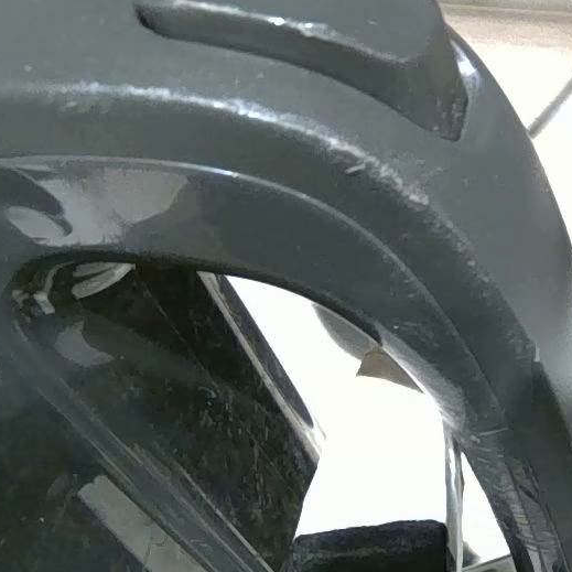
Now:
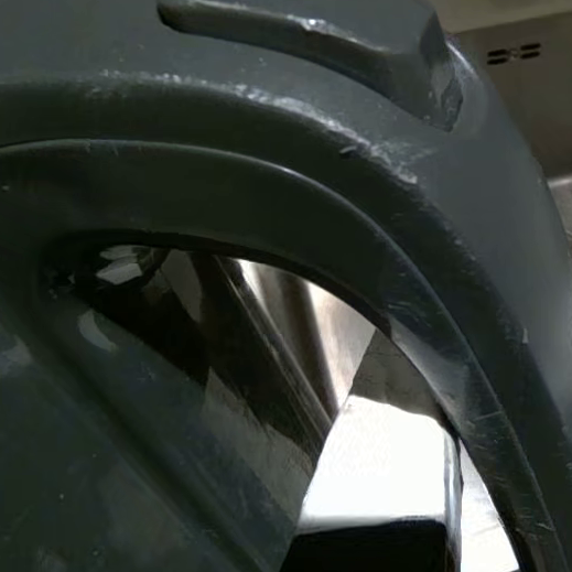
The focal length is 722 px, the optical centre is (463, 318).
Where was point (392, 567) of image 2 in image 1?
on the gripper
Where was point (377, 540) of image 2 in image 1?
on the gripper
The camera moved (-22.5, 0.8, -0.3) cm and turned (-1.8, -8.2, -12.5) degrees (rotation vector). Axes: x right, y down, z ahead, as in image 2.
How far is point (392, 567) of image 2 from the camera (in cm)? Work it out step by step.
In image 1: it moves with the camera, so can't triangulate
Estimated depth ≈ 7.4 cm
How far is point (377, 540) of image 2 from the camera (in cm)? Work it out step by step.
In image 1: it moves with the camera, so can't triangulate
Estimated depth ≈ 7.6 cm
